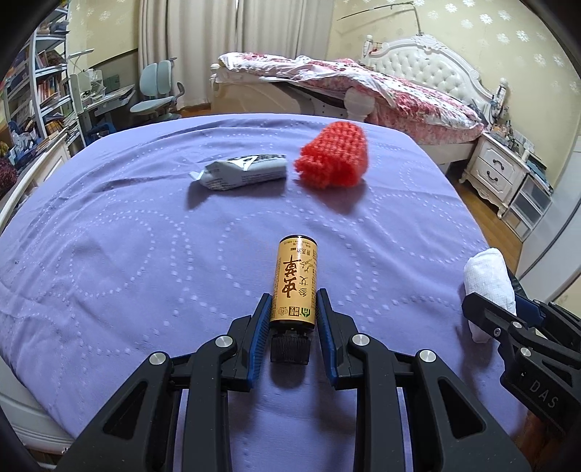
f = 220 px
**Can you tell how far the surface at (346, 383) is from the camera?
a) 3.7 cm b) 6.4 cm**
b) 6.4 cm

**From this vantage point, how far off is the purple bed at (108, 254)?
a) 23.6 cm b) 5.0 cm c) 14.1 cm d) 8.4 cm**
c) 14.1 cm

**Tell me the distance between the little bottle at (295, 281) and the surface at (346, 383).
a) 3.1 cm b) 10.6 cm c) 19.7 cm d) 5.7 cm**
d) 5.7 cm

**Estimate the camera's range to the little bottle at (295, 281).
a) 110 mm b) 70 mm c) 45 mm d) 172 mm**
a) 110 mm

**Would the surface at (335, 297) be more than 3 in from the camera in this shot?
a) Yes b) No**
a) Yes

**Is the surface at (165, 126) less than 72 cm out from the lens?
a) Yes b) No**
a) Yes

